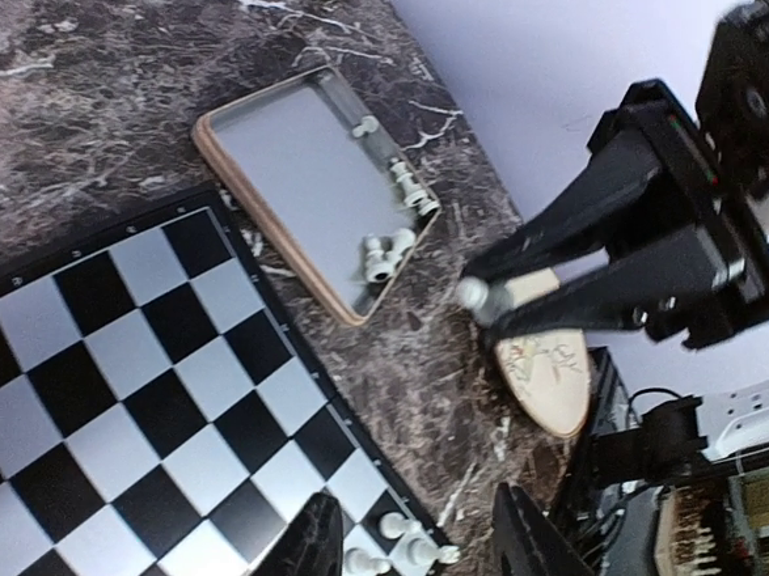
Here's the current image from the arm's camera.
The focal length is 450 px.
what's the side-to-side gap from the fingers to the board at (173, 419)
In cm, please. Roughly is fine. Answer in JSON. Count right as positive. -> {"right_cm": -11}
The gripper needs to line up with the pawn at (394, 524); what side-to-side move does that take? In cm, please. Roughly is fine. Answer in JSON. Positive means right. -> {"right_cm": -1}
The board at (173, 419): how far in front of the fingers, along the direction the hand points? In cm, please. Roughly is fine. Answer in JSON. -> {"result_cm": 7}
